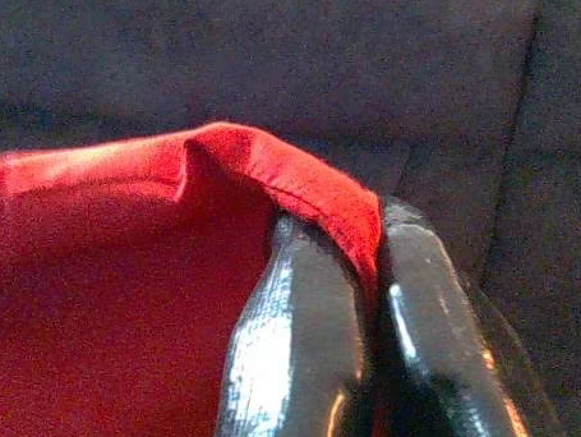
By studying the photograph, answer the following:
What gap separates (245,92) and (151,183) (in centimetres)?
40.8

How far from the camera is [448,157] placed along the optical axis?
0.492 meters

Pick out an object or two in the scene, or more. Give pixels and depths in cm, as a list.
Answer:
- folded red hem (290, 176): 7.2 cm

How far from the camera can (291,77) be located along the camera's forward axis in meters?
0.462

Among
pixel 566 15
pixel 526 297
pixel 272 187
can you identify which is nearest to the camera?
pixel 272 187

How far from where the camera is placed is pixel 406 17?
17.06 inches

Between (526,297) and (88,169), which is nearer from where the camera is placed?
(88,169)

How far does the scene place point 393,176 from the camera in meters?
0.496

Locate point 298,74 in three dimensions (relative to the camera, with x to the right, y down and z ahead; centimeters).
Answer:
(0.7, -13.0, 46.0)

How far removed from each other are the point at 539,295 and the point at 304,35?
1.087 feet

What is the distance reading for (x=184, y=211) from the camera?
0.083 metres

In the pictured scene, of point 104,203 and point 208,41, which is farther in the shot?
point 208,41

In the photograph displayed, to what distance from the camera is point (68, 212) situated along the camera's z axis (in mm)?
87

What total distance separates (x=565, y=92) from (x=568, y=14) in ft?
0.214

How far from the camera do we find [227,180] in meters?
0.079

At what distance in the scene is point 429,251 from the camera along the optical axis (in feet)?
0.222

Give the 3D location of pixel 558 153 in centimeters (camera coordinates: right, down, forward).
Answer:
(24.6, -6.0, 47.8)
